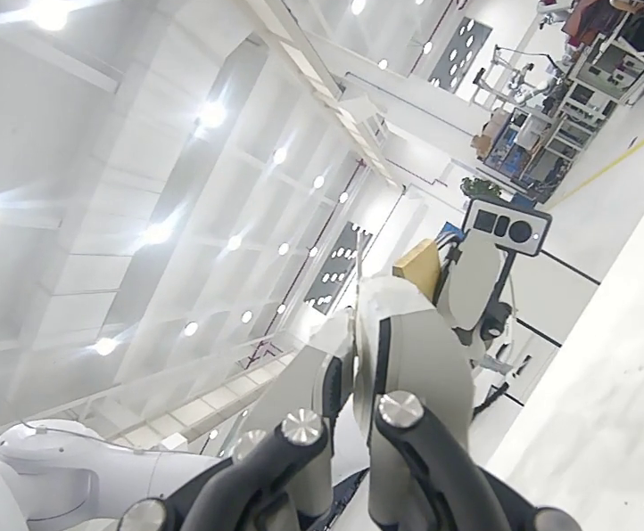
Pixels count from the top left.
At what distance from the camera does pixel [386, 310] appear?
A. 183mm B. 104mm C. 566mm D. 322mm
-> B
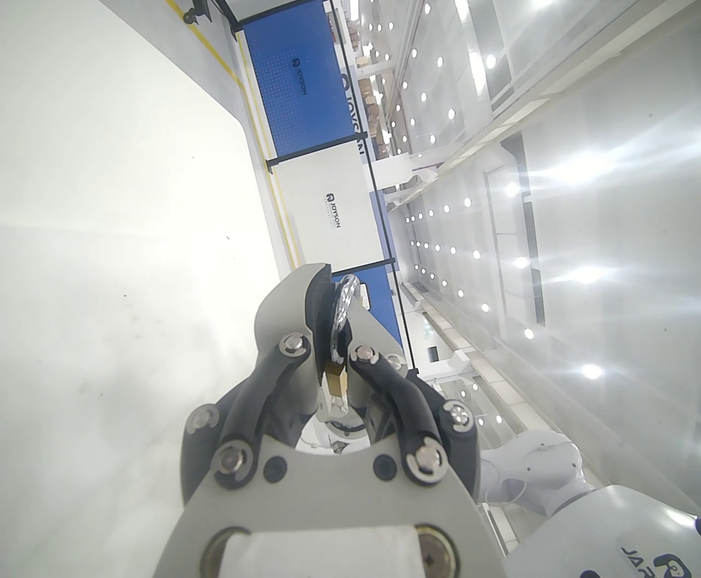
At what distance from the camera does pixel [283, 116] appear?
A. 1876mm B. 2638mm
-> B
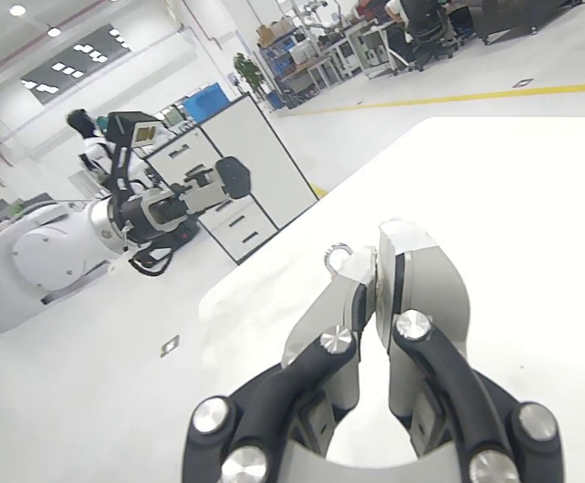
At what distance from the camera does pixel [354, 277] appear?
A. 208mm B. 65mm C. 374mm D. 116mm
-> D
